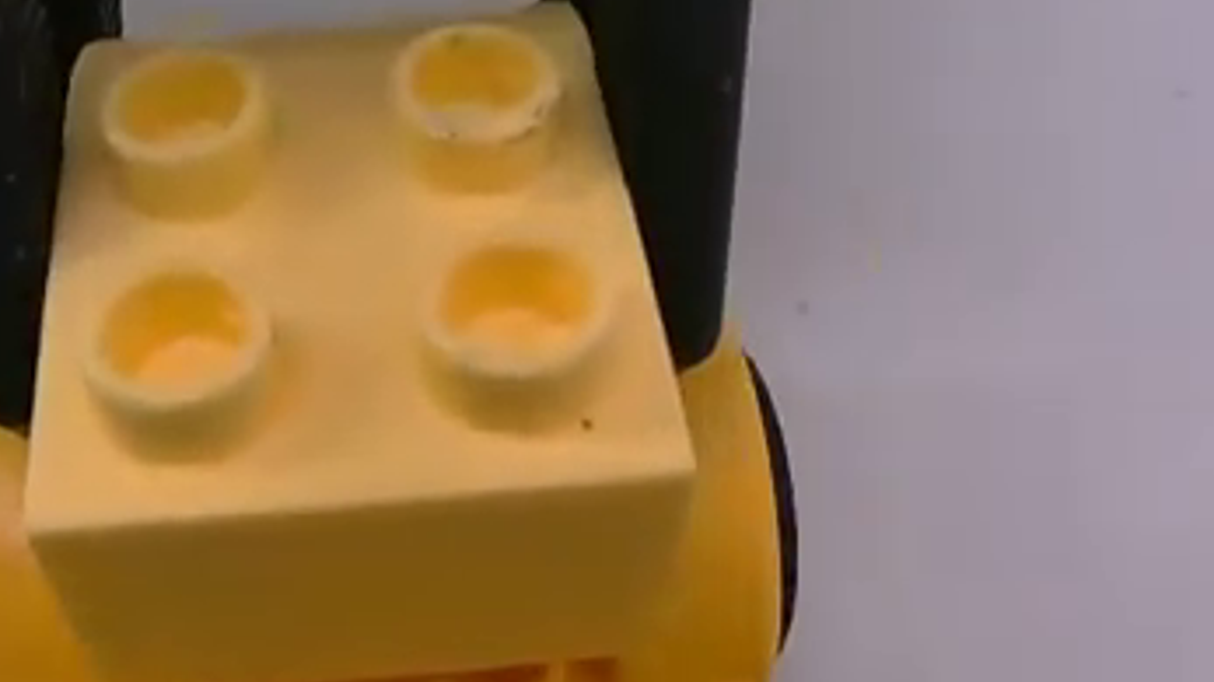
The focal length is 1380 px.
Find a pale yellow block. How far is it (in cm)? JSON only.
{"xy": [355, 306], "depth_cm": 7.4}
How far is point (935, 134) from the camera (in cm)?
15.4
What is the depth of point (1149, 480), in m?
0.12
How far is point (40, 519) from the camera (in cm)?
6.7
